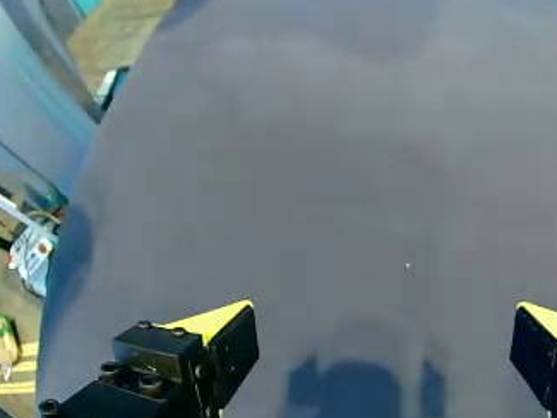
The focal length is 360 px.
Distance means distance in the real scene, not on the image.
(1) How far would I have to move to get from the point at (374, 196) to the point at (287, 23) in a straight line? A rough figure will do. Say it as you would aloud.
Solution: two hundred seventy millimetres
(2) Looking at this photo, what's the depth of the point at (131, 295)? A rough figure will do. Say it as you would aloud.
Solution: three hundred forty-three millimetres
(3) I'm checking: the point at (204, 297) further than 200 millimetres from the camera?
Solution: yes
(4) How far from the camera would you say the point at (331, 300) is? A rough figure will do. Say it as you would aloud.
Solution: two hundred ninety-seven millimetres
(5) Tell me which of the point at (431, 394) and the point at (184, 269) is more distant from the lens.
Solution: the point at (184, 269)
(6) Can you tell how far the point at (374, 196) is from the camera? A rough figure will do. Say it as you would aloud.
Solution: three hundred twenty millimetres
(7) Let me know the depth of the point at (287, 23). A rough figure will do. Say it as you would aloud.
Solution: four hundred thirty-two millimetres
